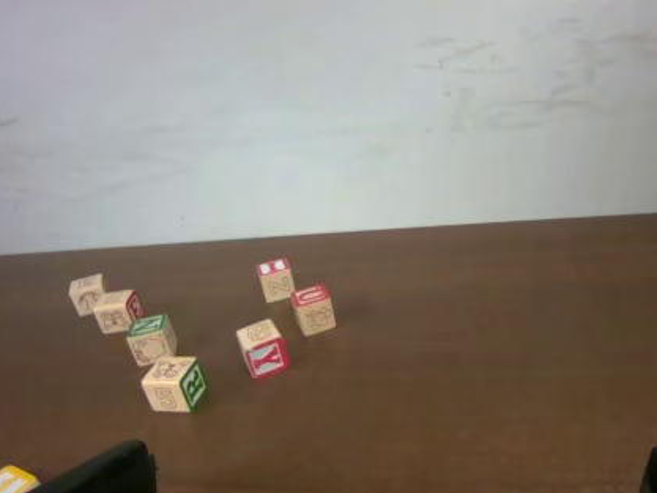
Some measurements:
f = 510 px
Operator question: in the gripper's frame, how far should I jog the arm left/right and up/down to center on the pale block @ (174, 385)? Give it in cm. left 15.8 cm; down 14.5 cm
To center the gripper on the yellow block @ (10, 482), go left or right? left
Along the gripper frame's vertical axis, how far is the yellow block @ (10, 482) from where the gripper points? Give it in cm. down 15.6 cm
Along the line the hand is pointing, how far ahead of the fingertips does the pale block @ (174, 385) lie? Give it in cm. 22.5 cm
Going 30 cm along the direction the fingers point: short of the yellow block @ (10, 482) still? nope
